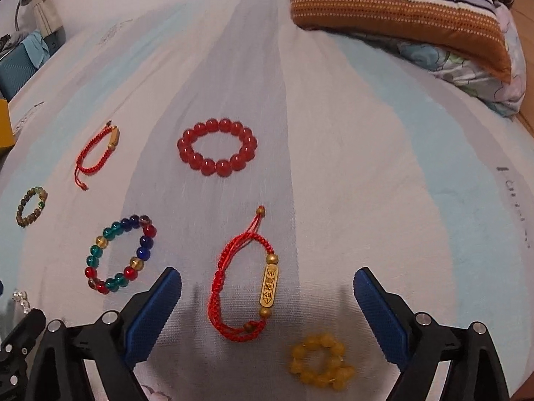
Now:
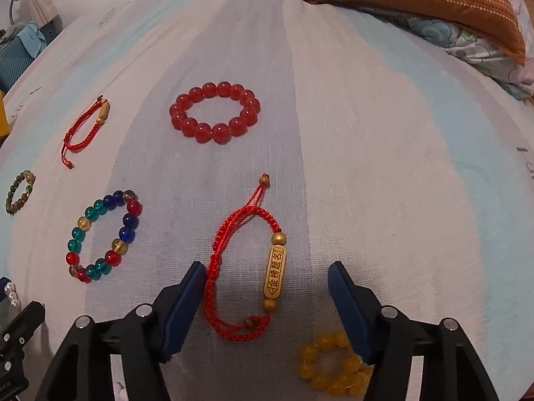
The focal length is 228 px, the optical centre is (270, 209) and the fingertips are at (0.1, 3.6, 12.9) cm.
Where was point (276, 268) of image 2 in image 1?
[270, 282]
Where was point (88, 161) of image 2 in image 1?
[101, 185]
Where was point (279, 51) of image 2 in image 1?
[273, 85]
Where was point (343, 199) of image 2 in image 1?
[326, 225]
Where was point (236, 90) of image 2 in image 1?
[236, 127]
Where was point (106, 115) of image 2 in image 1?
[116, 141]
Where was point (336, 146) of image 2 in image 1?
[321, 179]
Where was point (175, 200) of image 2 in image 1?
[184, 225]
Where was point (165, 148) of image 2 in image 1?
[174, 178]
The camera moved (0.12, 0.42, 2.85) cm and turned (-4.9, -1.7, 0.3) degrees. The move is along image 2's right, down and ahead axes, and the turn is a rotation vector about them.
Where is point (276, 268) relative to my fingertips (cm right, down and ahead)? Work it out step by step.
Same point in image 1: (270, 282)
Lens distortion: small
Without the rotation = (270, 282) rotated by (4.9, 1.7, -0.3) degrees = (277, 261)
Shift in y = 261 - 268 = -7 px, too small to triangulate
Depth: about 11.5 cm
Right of the camera = (x - centre x) * depth / focal length = (276 - 270) * 11.5 / 228 = 0.3 cm
Down from the camera = (y - centre y) * depth / focal length = (268 - 209) * 11.5 / 228 = 3.0 cm
Offset = (right, down, depth) - fingertips = (0.3, 3.0, 11.5) - (0.1, 3.6, 12.9) = (0.2, -0.6, -1.4) cm
If I closed now, would that point be between the fingertips? yes
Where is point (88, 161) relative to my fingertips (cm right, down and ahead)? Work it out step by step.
Same point in image 1: (101, 185)
Lens distortion: too large to triangulate
Depth: about 14.9 cm
Right of the camera: about -16.0 cm
Down from the camera: about -4.2 cm
Offset = (right, down, depth) - fingertips = (-16.0, -4.2, 14.9) - (0.1, 3.6, 12.9) = (-16.1, -7.8, 2.0) cm
If I closed now, would that point be between the fingertips? no
